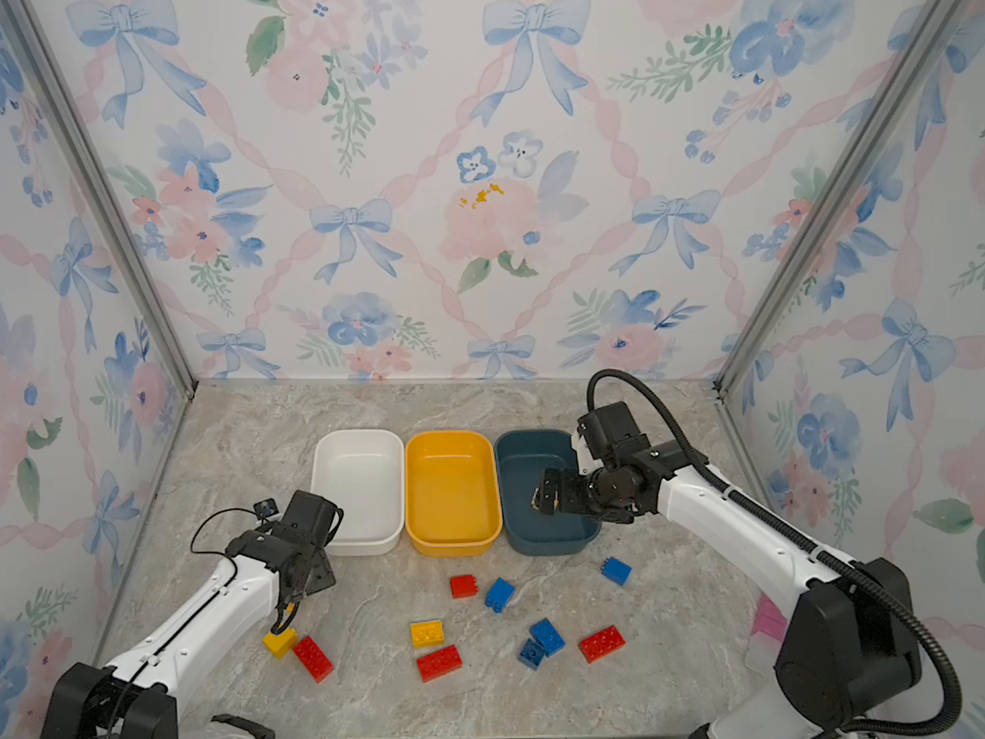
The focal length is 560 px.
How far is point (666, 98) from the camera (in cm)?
83.6
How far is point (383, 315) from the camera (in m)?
1.139
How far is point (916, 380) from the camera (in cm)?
78.6
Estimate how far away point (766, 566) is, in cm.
50.7
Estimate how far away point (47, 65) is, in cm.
76.9
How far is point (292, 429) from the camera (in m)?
1.153
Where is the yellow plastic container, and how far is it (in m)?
(453, 483), 1.064 m
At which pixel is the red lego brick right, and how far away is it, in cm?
(610, 640), 86.2 cm
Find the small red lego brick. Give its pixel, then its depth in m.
(462, 587), 0.937 m
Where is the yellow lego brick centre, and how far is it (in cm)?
(427, 633), 88.2 cm
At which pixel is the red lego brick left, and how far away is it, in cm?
(311, 655), 84.5 cm
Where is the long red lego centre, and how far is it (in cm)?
(432, 667), 83.9 cm
